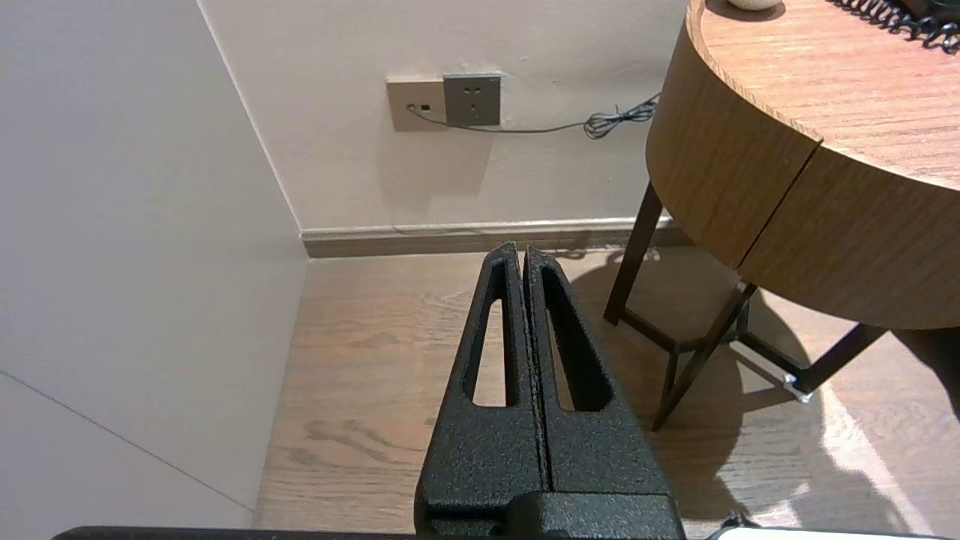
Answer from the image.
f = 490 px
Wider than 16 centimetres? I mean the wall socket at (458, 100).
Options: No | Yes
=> No
